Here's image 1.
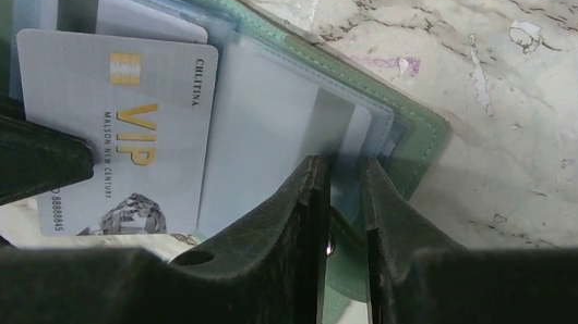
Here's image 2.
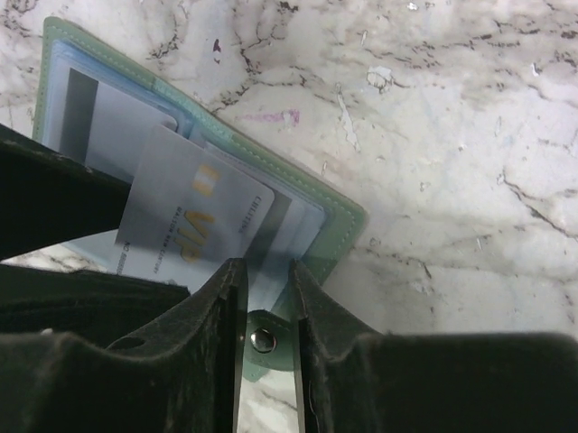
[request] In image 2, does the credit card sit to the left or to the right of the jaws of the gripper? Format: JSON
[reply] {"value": "left"}
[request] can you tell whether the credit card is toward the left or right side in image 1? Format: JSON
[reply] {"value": "left"}
